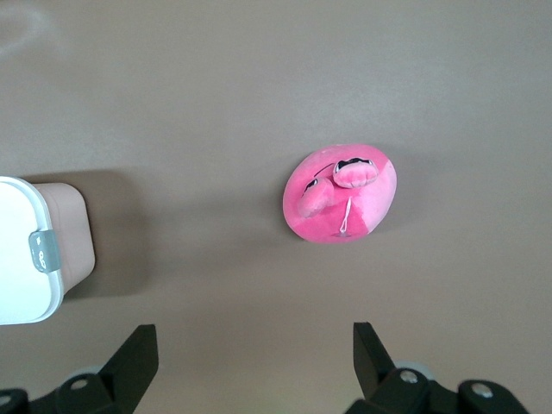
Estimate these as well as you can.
Would you mind estimating how wide the plush is (cm)? Round it.
17 cm
which of the plush and the lid does the camera see from farther away
the lid
